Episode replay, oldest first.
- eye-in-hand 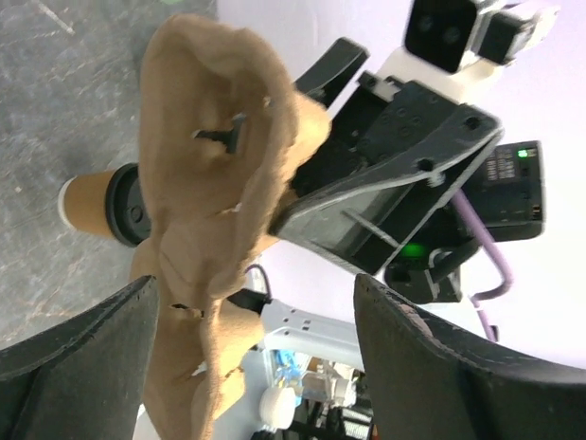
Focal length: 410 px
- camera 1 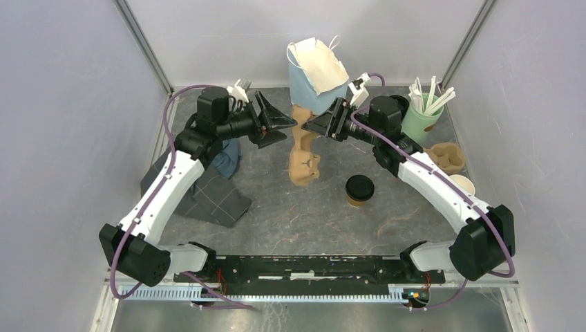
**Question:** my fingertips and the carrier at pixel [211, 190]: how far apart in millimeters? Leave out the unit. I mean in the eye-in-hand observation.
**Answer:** 68

